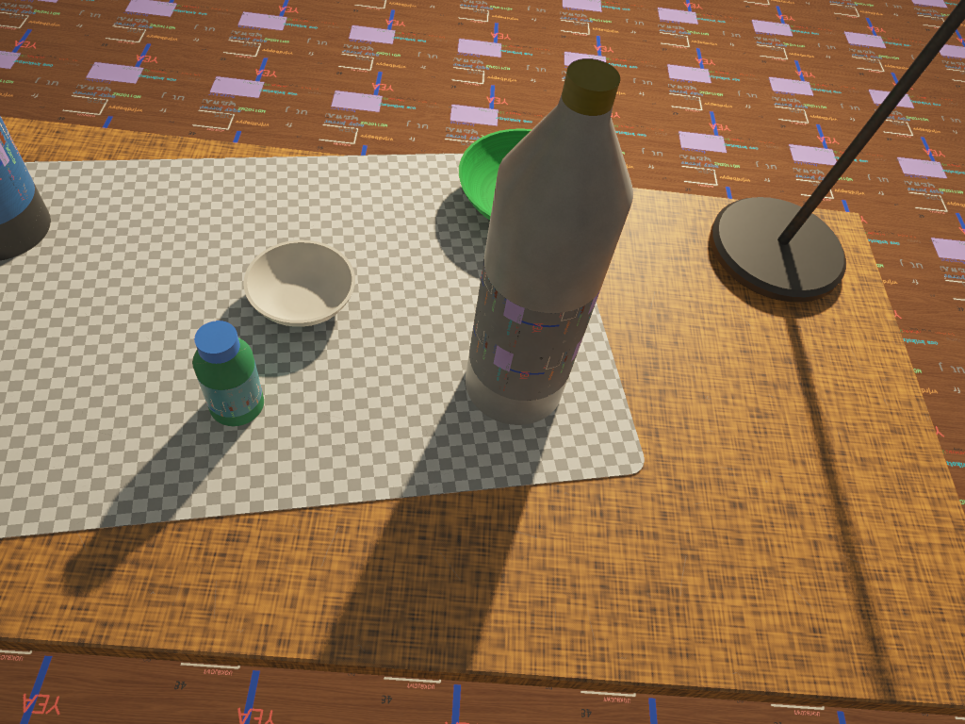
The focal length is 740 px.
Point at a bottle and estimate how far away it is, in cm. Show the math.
Location: (548, 250)
Opposite edges: (490, 219), (610, 263)
Size in the image = sqrt((610 - 490)**2 + (263 - 219)**2) = 128 px
Real size ~ 8.4 cm
Depth = focal length * real size / size in the image = 740 * 8.4 / 128 = 48.6 cm
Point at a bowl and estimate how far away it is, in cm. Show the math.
Location: (299, 283)
Opposite edges: (243, 283), (354, 283)
Size in the image = 354 - 243 = 111 px
Real size ~ 9.8 cm
Depth = focal length * real size / size in the image = 740 * 9.8 / 111 = 65.3 cm
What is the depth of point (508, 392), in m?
0.597
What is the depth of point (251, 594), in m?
0.534
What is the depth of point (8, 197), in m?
0.642
